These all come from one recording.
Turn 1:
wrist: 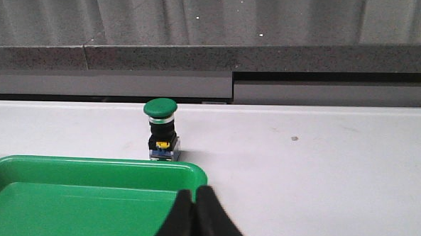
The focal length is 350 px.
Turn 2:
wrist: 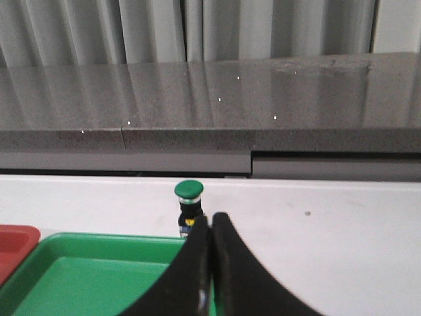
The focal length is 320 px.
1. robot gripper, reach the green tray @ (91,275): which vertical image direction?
down
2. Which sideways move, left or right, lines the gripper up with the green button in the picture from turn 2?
left
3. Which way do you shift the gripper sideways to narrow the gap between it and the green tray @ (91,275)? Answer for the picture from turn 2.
left
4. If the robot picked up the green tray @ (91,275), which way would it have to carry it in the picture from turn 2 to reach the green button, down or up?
up
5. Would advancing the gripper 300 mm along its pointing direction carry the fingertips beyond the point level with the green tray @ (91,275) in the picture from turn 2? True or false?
true
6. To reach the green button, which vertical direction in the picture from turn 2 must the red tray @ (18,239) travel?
up
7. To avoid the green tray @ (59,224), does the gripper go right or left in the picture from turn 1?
right
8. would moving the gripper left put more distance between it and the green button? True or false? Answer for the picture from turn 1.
false
